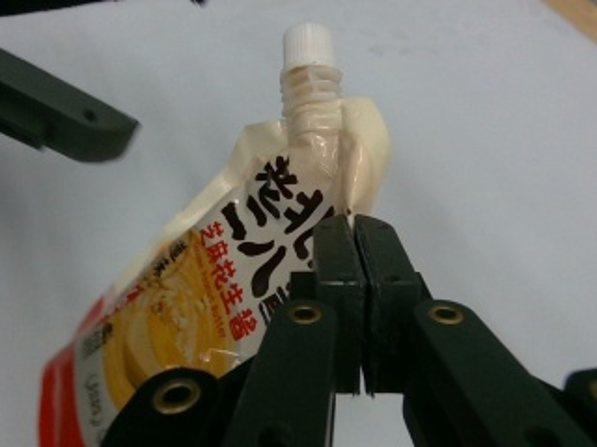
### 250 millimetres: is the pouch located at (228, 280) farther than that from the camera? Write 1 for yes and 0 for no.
0

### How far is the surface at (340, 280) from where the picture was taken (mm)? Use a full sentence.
From the lens, the surface at (340, 280) is about 77 millimetres away.

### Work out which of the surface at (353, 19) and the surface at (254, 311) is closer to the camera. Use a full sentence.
For the surface at (353, 19) versus the surface at (254, 311), closer to the camera is the surface at (254, 311).

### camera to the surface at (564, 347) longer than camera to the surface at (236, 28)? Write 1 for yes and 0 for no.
0

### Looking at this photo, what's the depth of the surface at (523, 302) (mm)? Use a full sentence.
Seen from the camera, the surface at (523, 302) lies at a depth of 203 millimetres.

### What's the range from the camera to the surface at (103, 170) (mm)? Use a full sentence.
The camera is separated from the surface at (103, 170) by 232 millimetres.

